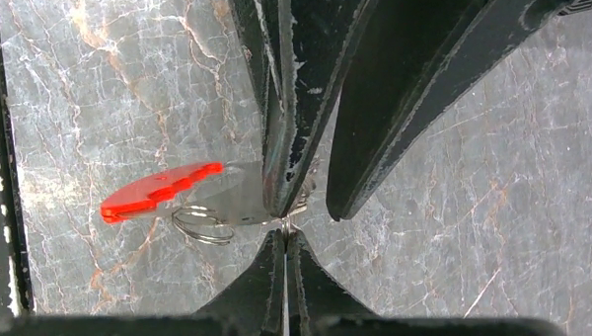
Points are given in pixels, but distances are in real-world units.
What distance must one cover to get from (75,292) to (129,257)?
4.3 cm

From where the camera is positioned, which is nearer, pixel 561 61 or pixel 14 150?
pixel 14 150

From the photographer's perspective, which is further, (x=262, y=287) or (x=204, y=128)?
(x=204, y=128)

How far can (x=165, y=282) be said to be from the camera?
0.31m

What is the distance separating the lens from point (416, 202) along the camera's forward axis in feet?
1.24

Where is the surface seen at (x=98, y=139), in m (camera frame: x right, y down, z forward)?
(-0.132, -0.019, 0.284)

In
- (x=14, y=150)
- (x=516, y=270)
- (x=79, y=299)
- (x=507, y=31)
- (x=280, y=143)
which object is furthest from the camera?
(x=516, y=270)

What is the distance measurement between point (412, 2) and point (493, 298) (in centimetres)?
41.0

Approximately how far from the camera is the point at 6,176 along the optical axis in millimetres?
269

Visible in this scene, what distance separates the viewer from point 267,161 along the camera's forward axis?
119 mm

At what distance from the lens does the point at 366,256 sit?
36.8 centimetres

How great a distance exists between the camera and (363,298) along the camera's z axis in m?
0.37

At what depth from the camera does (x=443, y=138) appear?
0.38 meters

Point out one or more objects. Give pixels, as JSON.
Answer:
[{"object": "keyring", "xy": [204, 226]}]

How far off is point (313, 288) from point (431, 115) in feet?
0.16

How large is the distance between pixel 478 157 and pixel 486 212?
0.185 ft

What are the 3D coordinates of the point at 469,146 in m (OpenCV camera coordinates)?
(0.156, -0.019, 0.387)

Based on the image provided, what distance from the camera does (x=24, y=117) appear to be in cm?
26.8
